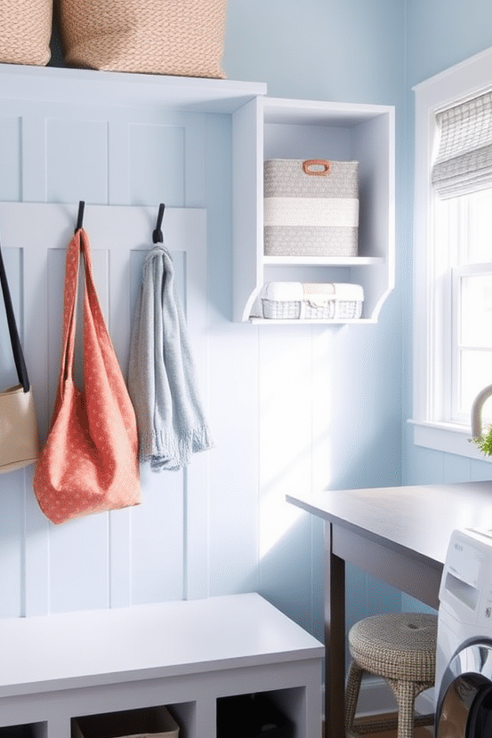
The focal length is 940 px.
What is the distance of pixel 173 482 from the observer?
2882mm

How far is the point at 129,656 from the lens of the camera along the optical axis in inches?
93.7

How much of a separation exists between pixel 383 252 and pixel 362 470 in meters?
0.75

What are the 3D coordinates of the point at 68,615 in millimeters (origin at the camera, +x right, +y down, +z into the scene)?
(-522, 724, 2718)

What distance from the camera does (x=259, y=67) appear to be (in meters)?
2.97

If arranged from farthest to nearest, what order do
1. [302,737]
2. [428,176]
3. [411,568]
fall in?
[428,176], [302,737], [411,568]

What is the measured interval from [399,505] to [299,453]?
0.67 meters

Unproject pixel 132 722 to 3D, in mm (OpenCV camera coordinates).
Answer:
(-318, 989, 2596)

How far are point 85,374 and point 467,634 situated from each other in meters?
1.34

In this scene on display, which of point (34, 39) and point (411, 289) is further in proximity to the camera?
point (411, 289)

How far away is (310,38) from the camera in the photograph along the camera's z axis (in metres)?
3.03

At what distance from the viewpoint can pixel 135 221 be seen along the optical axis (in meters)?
2.79

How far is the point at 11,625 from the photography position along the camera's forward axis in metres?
2.62

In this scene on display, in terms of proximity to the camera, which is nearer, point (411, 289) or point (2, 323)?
point (2, 323)

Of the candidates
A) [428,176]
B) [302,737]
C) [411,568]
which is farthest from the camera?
[428,176]

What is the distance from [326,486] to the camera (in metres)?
3.10

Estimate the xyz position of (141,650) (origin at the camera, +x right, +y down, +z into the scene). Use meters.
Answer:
(-0.27, 0.74, 2.43)

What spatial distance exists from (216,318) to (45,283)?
54 cm

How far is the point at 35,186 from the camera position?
269 cm

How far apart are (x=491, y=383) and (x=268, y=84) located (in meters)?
1.17

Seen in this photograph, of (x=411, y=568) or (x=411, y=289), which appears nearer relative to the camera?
(x=411, y=568)

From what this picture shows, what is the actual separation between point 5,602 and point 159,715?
55 centimetres

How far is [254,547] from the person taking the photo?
2994 mm
